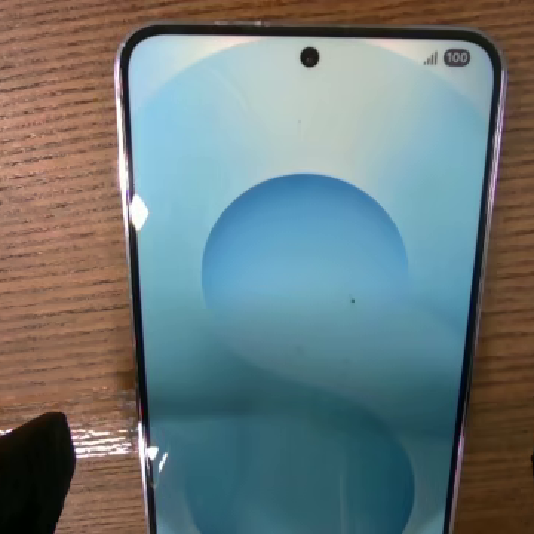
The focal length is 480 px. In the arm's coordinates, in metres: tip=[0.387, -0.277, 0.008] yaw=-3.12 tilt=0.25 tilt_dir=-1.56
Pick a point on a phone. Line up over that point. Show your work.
Phone: at (312, 132)
Going straight down, the gripper lands at: (303, 413)
Error right in the picture ≈ 0.001 m
Error up in the picture ≈ 0.059 m
Picture right, in the arm's axes = (cos(yaw), sin(yaw)) = (cos(-3.12), sin(-3.12)) = (-1.000, -0.022)
Picture up, in the arm's axes = (-sin(yaw), cos(yaw)) = (0.022, -1.000)
Move = error right × picture right + error up × picture up = 0.001 × (-1.000, -0.022) + 0.059 × (0.022, -1.000) = (0.000, -0.059) m
New position = tip + move = (0.387, -0.277) + (0.000, -0.059) = (0.387, -0.336) m
Distance to move = √(0.000² + (-0.059)²) = 0.059 m
Lined up to begin with (within 0.02 m)? 0.059 ≥ 0.02, so no
